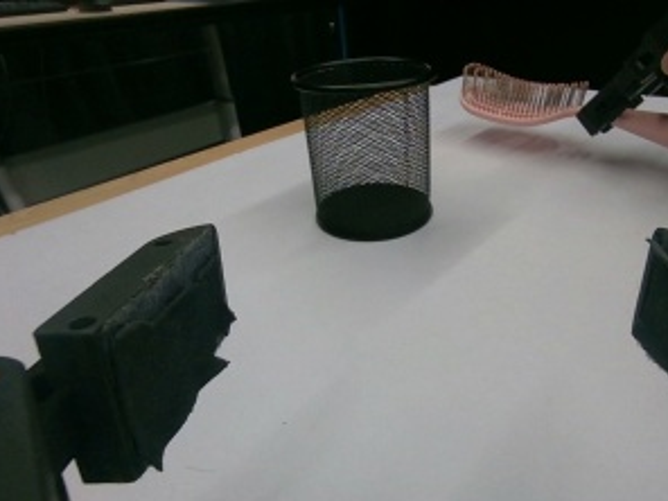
### If a scanner moves across this frame left to right, which of the pink hairbrush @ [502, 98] or the cup gets scanned earlier?
the cup

### A list sorted from nearest to farthest from the camera puts the cup before the pink hairbrush. Is that order wrong or correct?
correct

### Suppose the pink hairbrush is dragged straight away from the cup. Which way does it move in the camera's view, left or right?
right

